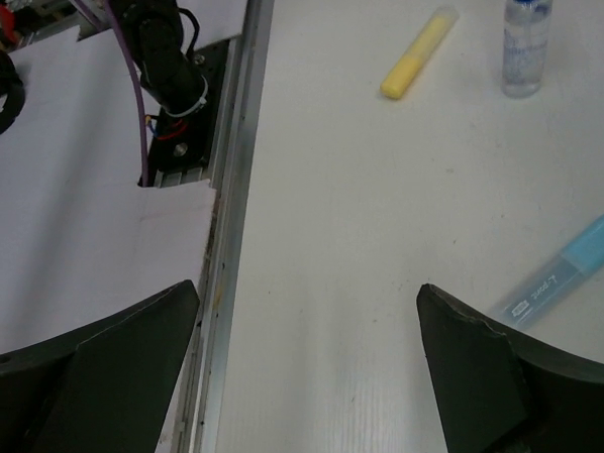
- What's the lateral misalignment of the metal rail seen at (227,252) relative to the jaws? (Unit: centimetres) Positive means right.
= -9.4
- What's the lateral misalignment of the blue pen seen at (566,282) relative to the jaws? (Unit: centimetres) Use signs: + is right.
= 16.8
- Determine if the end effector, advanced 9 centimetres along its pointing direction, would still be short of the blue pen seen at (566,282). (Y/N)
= N
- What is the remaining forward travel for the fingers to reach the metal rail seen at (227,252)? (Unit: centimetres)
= 17.5
